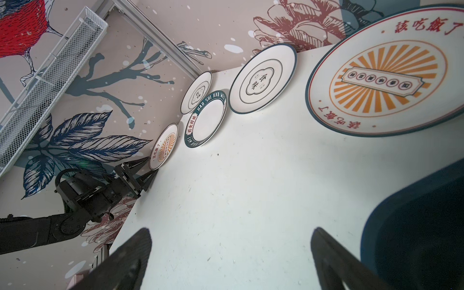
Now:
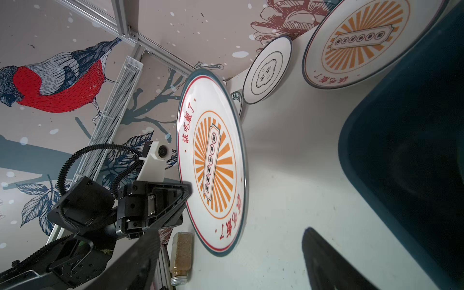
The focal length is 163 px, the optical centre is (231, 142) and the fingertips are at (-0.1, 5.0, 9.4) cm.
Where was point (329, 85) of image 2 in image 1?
[336, 126]
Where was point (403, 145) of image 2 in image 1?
[423, 247]
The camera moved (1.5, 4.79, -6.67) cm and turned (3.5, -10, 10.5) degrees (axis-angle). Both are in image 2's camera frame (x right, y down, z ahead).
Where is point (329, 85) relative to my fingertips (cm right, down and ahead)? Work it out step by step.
In image 1: (336, 126)
Lens distortion: small
Without the rotation = (336, 126) rotated by (-3.5, 10, -10.5) degrees = (376, 110)
Parallax in x = 376 - 329 = 47 px
Pixels from centre = 376 - 231 = 145 px
Depth = (focal length * move right - pixels from centre * move ahead) / parallax = (163 * 1.5 - 145 * (-6.67)) / 47 = (244.5 - (-967.15)) / 47 = 1211.65 / 47 = 25.8 cm
Right of the camera ≈ 15.6 cm
Down from the camera ≈ -8.4 cm
From the fingertips = (right, down, depth) - fingertips = (15.6, -8.4, 25.8) - (-0.1, 5.0, 9.4) = (15.7, -13.4, 16.4) cm
Would closing now pinch that exact spot? no
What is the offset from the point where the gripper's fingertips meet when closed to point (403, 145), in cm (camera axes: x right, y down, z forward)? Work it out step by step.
In image 1: (423, 247)
Lens distortion: small
Without the rotation = (423, 247) rotated by (-3.5, 10, -10.5) degrees = (548, 243)
Parallax in x = 548 - 403 = 145 px
Pixels from centre = 548 - 231 = 317 px
Depth = (focal length * move right - pixels from centre * move ahead) / parallax = (163 * 1.5 - 317 * (-6.67)) / 145 = (244.5 - (-2114.39)) / 145 = 2358.89 / 145 = 16.3 cm
Right of the camera = (x - centre x) * depth / focal length = (403 - 231) * 16.3 / 163 = 17.2 cm
Down from the camera = (y - centre y) * depth / focal length = (145 - 142) * 16.3 / 163 = 0.3 cm
From the fingertips = (right, down, depth) - fingertips = (17.2, 0.3, 16.3) - (-0.1, 5.0, 9.4) = (17.3, -4.7, 6.9) cm
Would closing now pinch that exact spot? no
